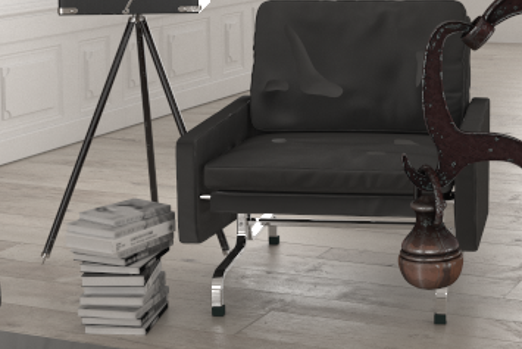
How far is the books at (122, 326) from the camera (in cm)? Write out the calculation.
Opposite edges: (83, 327), (167, 308)
Actual span ≈ 27.7 cm
Span in the image = sqrt((167 - 83)^2 + (327 - 308)^2) = 86 px
Focal length ≈ 1300 px
Distance = focal length * actual span / span in the image = 1300 * 27.7 / 86 = 418.7 cm
